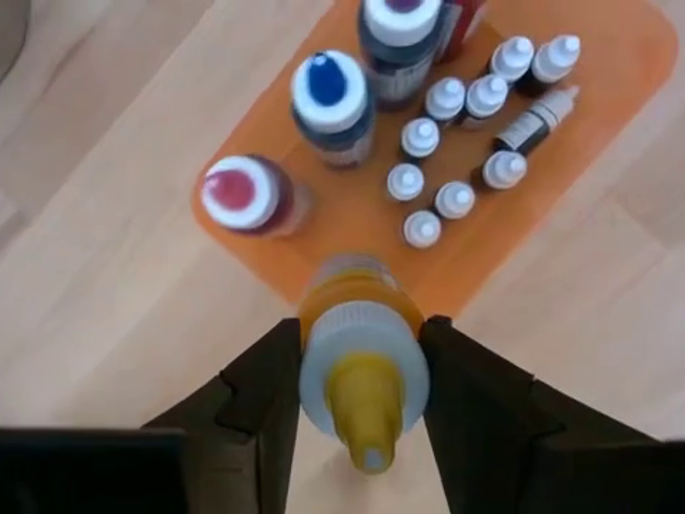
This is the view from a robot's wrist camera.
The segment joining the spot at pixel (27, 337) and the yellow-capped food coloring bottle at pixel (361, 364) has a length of 0.290m.
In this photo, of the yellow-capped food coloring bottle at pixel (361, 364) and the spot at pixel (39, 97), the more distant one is the spot at pixel (39, 97).
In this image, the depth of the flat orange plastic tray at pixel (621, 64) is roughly 0.263m.
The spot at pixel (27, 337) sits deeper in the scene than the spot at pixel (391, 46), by 0.104m.
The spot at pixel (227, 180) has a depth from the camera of 0.168m.
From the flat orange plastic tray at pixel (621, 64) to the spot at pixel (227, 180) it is 0.228m.
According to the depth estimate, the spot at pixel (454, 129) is 0.267m from the camera.
